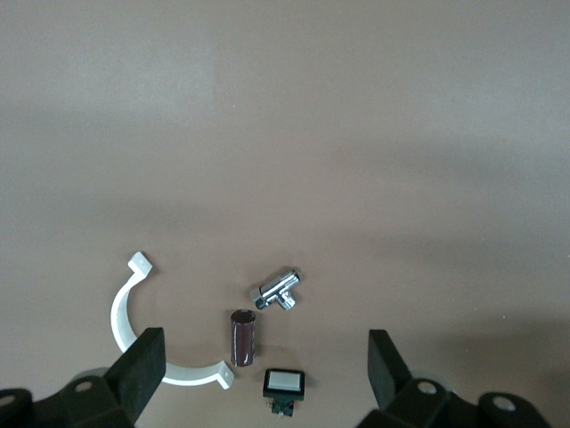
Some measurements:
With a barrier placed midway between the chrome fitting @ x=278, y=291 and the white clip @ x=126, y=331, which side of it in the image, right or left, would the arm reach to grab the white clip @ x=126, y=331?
left
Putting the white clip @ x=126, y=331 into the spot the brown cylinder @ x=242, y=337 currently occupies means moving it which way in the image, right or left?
right
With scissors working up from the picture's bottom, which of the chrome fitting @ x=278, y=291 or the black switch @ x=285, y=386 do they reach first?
the black switch
